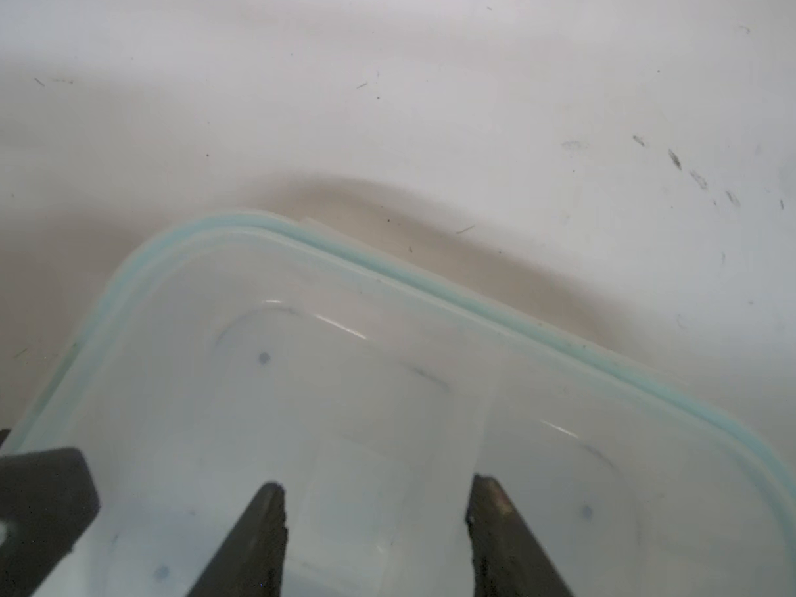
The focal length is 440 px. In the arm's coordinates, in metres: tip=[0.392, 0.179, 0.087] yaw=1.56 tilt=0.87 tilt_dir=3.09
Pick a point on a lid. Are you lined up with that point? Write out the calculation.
Lid: pixel (267, 355)
Spot straight below the gripper: (363, 491)
Gap right in the image: about -0.041 m
Gap up in the image: about 0.048 m
Image right, in the arm's axes = (cos(yaw), sin(yaw)) = (cos(1.56), sin(1.56)) = (0.011, 1.000)
Image up, in the arm's axes = (-sin(yaw), cos(yaw)) = (-1.000, 0.011)
Move = gap right * image right + gap up * image up = -0.041 * (0.011, 1.000) + 0.048 * (-1.000, 0.011) = (-0.048, -0.040) m
Goal = tip + move = (0.392, 0.179) + (-0.048, -0.040) = (0.344, 0.139) m
Distance to move = sqrt((-0.048)^2 + (-0.040)^2) = 0.062 m
Lined up (within 0.02 m)? 0.062 >= 0.02, so no
